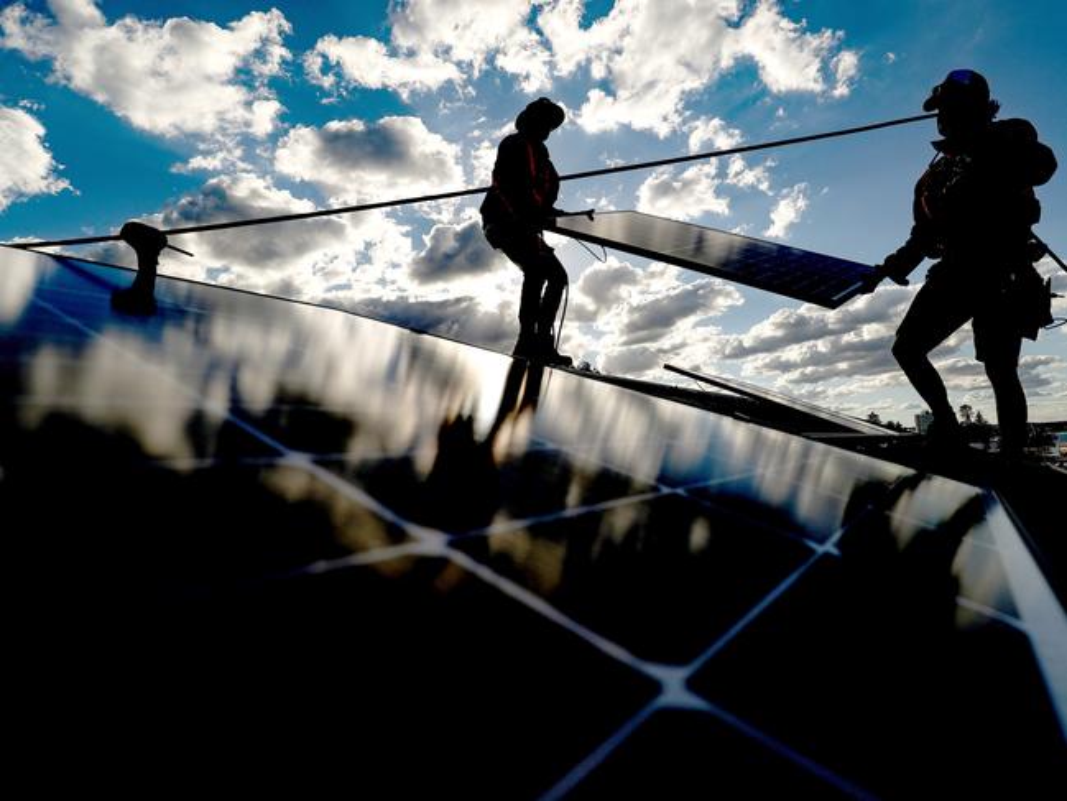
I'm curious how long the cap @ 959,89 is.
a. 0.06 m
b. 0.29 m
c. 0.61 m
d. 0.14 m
b
